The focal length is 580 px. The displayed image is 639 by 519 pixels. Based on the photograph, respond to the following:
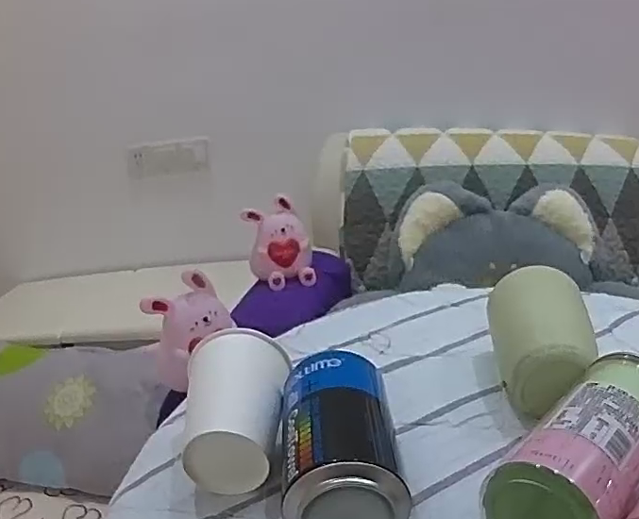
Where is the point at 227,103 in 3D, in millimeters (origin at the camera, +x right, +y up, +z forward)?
(-230, 385, 1381)

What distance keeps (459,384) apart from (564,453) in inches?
7.00

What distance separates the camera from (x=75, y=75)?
143.9 cm

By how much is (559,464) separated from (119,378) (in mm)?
956

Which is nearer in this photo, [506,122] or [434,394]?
[434,394]

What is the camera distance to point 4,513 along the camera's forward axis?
93.8cm

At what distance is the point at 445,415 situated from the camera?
37.4cm

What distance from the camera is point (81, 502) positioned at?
3.109 ft

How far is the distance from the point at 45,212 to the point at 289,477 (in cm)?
159.0

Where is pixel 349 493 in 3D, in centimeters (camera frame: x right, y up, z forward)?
(1.2, -10.7, 25.2)

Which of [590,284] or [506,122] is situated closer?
[590,284]

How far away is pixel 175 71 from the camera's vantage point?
4.527 ft

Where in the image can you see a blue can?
(341, 451)

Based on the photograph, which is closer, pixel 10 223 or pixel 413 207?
pixel 413 207

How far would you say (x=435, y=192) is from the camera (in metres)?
1.088

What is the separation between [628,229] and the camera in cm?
103.4

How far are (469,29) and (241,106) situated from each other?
549 millimetres

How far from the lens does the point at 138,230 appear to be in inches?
61.27
